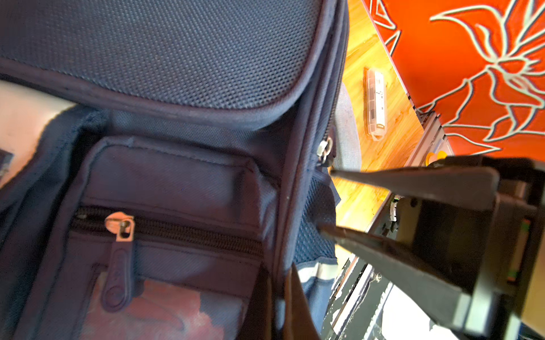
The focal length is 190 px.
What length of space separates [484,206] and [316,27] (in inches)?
4.66

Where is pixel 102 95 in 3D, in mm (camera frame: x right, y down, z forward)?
(-69, -25, 75)

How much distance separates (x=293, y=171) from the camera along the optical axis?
0.282ft

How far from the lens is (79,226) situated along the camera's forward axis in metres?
0.095

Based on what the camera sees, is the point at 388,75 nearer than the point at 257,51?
No

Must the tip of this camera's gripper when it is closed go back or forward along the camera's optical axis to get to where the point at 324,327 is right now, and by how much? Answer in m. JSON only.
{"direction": "forward", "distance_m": 0.213}

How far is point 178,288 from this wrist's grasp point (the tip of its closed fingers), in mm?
54

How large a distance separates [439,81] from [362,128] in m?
0.295

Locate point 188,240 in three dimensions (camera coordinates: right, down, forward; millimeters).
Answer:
(-48, 39, 103)

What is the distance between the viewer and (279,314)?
74 mm

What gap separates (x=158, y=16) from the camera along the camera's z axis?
0.085 metres

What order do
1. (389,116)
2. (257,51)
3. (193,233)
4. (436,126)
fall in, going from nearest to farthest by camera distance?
(257,51)
(193,233)
(389,116)
(436,126)

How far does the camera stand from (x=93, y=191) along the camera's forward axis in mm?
95

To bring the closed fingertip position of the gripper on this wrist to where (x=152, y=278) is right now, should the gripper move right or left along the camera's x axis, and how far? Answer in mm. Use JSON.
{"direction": "left", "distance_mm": 65}

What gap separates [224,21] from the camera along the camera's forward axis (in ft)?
0.286

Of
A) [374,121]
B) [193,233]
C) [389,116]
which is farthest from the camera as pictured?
[389,116]

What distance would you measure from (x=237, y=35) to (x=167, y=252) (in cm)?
10.7

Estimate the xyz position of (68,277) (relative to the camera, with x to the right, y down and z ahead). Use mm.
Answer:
(-104, 53, 95)

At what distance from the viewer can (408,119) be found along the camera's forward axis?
18.26 inches

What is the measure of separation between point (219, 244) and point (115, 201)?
0.057m

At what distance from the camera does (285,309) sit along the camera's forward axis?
68 mm

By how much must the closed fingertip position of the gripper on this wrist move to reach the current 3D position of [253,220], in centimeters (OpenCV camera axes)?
(-1.2, -2.1, 1.2)

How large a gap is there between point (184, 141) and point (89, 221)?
5.8 cm

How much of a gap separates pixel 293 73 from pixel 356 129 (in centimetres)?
29.8

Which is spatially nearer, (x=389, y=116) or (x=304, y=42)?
(x=304, y=42)

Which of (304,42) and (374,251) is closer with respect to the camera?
(304,42)

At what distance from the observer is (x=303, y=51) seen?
3.33 inches
